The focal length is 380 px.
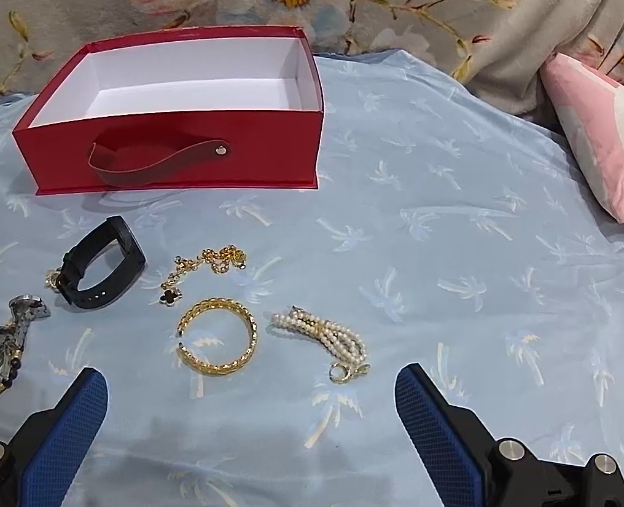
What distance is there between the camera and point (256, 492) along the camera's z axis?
0.187 m

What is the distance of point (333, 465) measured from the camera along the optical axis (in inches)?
8.08

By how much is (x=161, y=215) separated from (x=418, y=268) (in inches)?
9.76

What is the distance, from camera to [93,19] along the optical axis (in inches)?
18.66

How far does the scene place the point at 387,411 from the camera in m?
0.235

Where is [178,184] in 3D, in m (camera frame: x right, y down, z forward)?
(-0.139, -0.075, 0.380)

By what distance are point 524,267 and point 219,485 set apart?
346mm

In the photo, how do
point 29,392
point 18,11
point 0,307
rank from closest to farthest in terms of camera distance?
point 29,392
point 0,307
point 18,11

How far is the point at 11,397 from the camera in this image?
0.636 ft

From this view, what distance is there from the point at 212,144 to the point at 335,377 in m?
0.238

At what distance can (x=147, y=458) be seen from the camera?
0.190 metres

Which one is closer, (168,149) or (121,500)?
(121,500)

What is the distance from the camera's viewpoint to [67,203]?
348 millimetres

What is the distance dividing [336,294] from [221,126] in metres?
0.184

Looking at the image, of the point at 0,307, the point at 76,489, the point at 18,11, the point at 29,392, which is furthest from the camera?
the point at 18,11

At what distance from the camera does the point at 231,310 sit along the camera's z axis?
0.279 m

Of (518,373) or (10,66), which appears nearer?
(518,373)

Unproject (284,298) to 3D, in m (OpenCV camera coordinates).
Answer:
(-0.021, 0.035, 0.295)

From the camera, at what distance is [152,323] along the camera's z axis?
26.1 centimetres

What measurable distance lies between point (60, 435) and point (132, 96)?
21.76 inches

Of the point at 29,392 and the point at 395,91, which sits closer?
the point at 29,392

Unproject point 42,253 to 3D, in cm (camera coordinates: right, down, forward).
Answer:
(-25.3, -0.2, 29.5)

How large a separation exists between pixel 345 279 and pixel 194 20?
1.667ft
